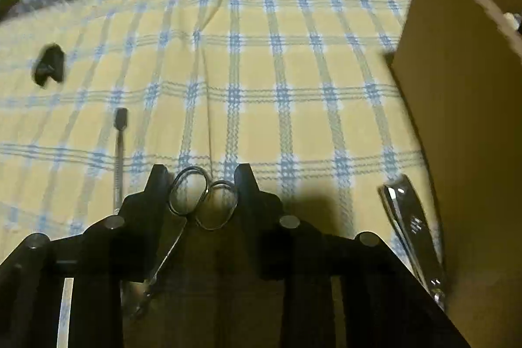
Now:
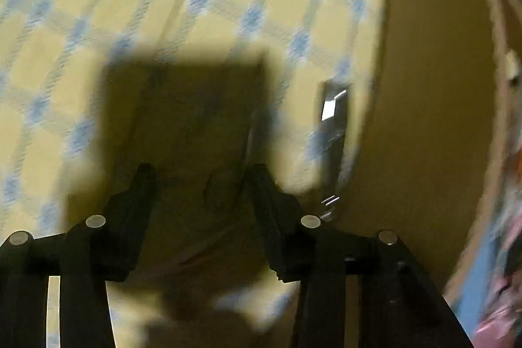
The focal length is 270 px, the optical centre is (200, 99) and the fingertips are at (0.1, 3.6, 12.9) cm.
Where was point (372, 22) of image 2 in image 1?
[390, 97]
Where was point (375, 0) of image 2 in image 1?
[381, 73]
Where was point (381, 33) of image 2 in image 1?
[403, 102]
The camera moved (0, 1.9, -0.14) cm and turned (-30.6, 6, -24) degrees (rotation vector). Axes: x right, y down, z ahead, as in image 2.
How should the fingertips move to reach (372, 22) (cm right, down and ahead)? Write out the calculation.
Same point in image 1: (390, 97)
Lens distortion: too large to triangulate
Estimated depth ≈ 13.5 cm
Right of the camera ≈ 10.5 cm
Down from the camera ≈ -4.7 cm
Offset = (right, down, depth) − fingertips = (10.5, -4.7, 13.5) − (0.1, 3.6, 12.9) = (10.4, -8.3, 0.6) cm
Between the fingers? no
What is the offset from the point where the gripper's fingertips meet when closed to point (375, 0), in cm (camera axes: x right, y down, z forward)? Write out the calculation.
Same point in image 1: (381, 73)
Lens distortion: too large to triangulate
Estimated depth ≈ 13.7 cm
Right of the camera ≈ 11.2 cm
Down from the camera ≈ -6.3 cm
Offset = (right, down, depth) − fingertips = (11.2, -6.3, 13.7) − (0.1, 3.6, 12.9) = (11.1, -9.9, 0.8) cm
Between the fingers? no
